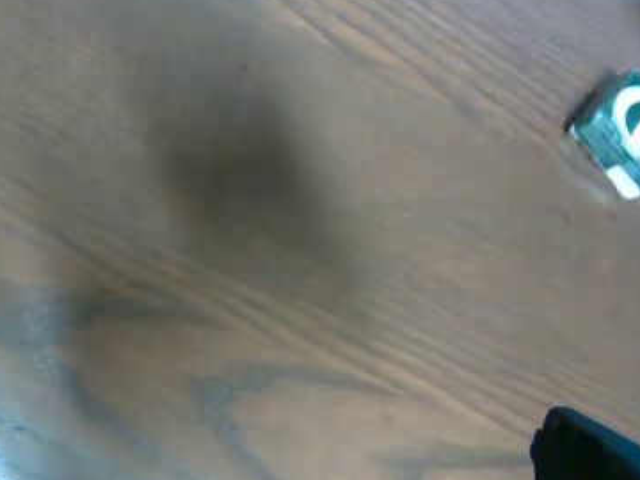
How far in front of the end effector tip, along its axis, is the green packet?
roughly 11.5 in
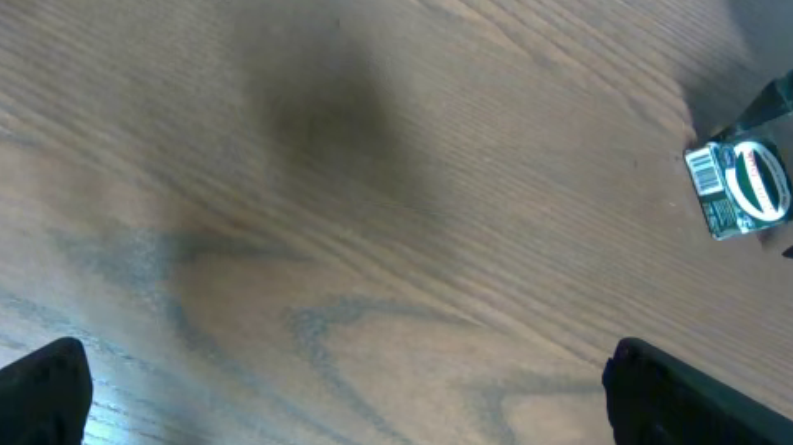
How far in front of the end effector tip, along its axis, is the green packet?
roughly 9.7 in
